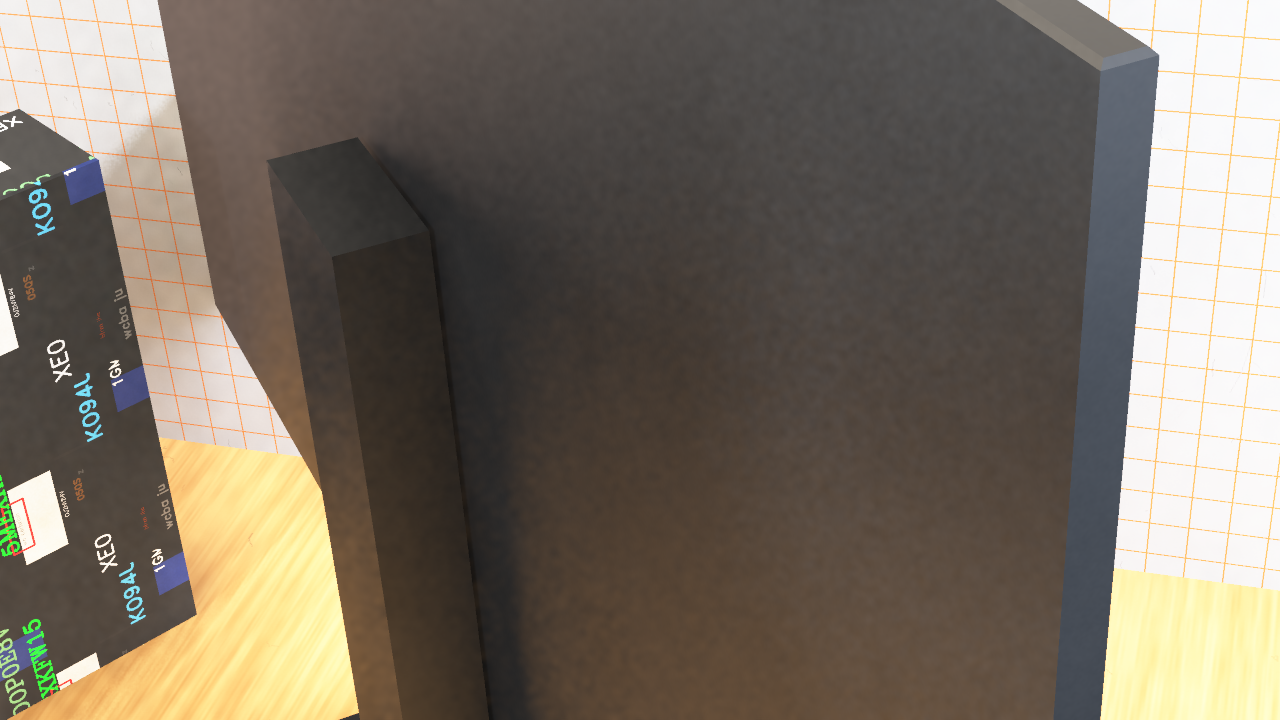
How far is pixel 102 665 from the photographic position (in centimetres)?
83.3

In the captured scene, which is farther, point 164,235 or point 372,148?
point 164,235

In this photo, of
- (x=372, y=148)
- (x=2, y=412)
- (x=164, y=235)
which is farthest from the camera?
(x=164, y=235)

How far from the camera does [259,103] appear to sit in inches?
27.44

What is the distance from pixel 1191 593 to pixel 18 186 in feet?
1.49

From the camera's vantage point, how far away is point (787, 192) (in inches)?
13.28

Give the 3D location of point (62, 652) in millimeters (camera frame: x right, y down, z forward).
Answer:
(-214, 108, 817)

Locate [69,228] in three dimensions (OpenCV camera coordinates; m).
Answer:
(-0.193, -0.045, 0.745)

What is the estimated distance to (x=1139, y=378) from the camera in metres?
0.80

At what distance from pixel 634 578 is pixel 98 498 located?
0.39m

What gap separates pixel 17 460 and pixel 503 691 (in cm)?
24.6

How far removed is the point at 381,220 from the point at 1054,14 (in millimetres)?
307

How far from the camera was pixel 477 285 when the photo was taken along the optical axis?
1.697 feet

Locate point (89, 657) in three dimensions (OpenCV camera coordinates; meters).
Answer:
(-0.207, 0.112, 0.827)

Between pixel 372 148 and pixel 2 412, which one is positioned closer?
pixel 372 148

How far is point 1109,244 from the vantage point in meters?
0.26

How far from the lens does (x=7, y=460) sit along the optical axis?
766 mm

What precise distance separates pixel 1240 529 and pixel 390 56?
0.43m

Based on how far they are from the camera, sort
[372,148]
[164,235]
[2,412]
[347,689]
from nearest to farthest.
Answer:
[372,148], [2,412], [347,689], [164,235]

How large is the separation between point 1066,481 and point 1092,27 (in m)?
0.06

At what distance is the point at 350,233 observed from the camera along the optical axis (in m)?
0.54

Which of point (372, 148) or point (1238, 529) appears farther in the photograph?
point (1238, 529)

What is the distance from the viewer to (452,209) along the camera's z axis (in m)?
0.52
